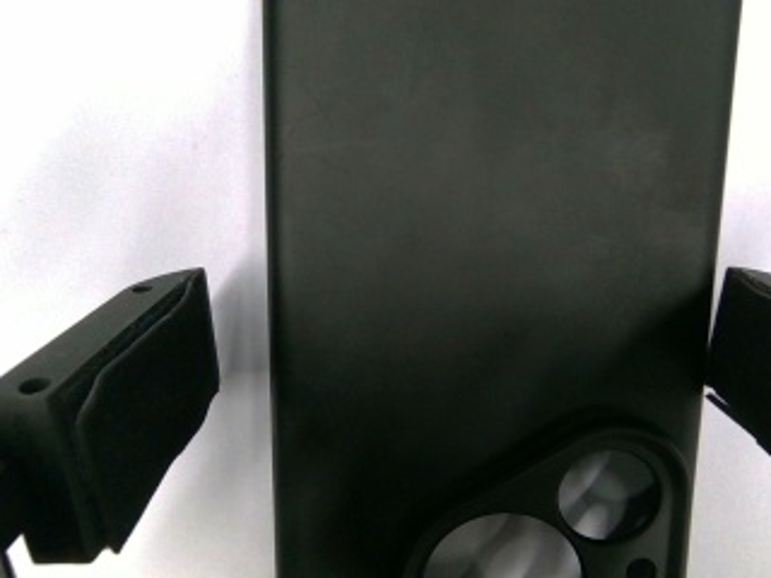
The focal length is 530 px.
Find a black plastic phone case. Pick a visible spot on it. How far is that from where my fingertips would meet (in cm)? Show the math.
Where the fingertips would meet: pixel (475, 298), depth ≈ 11.2 cm
Black plastic phone case: pixel (497, 131), depth ≈ 7.9 cm
Ahead = object depth − fingertip depth = 7.9 − 11.2 = -3.3 cm
Right of the fingertips ≈ 0.1 cm
Down from the fingertips ≈ -2.6 cm
Total distance = √(ahead² + right² + down²) = √((-3.3)² + 0.1² + (-2.6)²) = 4.2 cm
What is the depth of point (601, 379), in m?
0.09
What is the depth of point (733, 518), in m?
0.11
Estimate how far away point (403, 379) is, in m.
0.08
